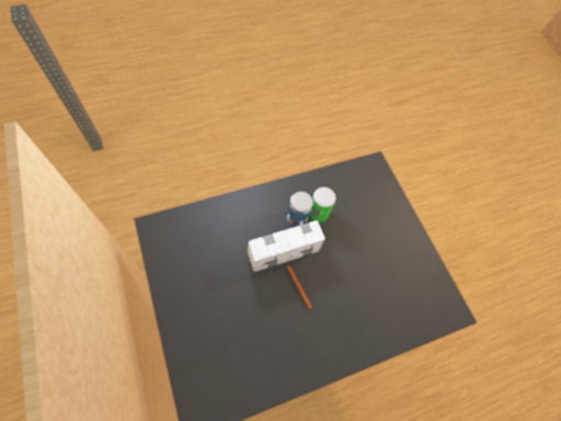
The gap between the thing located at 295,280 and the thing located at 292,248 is 0.7 inches.
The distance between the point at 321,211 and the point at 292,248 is 6.4 inches.
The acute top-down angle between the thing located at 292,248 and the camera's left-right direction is 20°.
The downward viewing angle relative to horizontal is 64°.
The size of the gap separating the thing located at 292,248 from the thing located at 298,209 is 1.4 inches.
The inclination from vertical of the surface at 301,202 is 90°.
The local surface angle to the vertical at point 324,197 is 89°.
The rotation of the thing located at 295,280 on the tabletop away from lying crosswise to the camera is 63°.
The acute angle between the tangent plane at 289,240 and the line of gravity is 90°.
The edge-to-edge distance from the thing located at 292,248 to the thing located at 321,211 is 1.8 inches.
